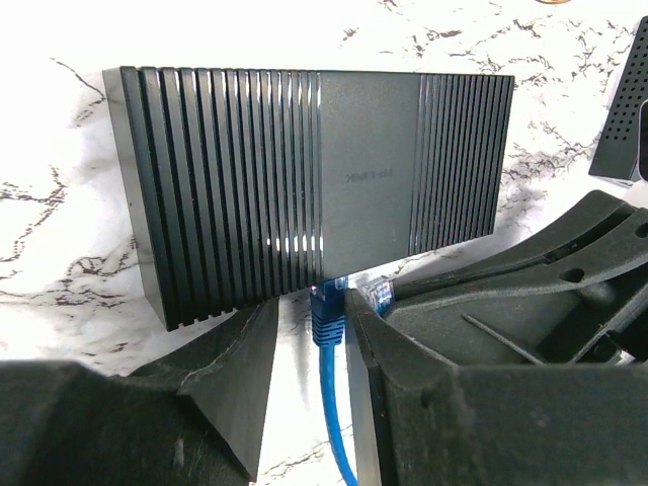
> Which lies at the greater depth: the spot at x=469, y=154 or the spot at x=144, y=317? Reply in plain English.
I think the spot at x=469, y=154.
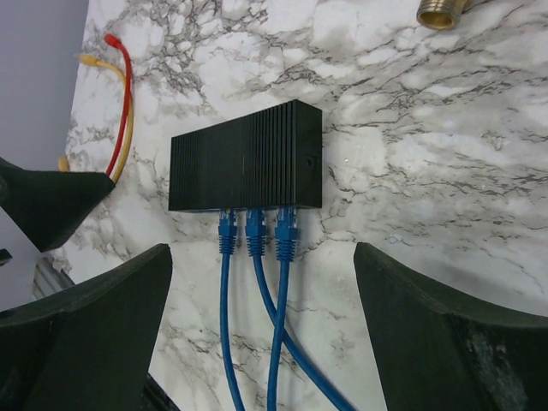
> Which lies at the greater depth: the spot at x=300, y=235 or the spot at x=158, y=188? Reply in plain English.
I think the spot at x=158, y=188.
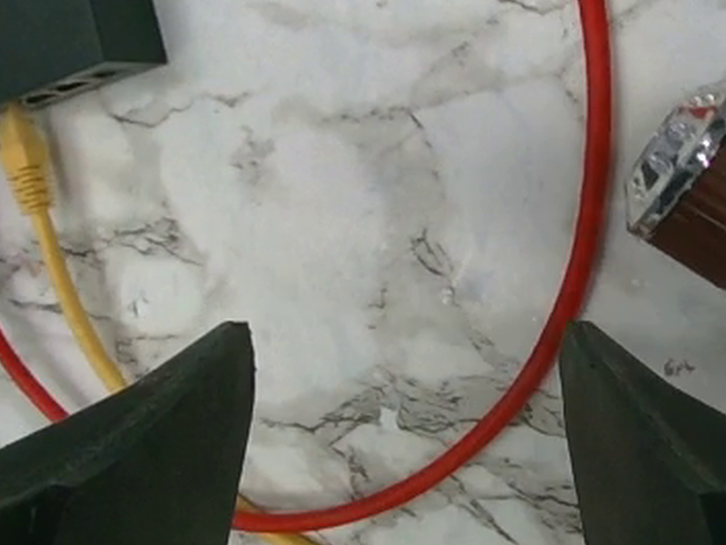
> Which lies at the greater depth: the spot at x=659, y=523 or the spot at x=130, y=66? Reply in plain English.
I think the spot at x=130, y=66.
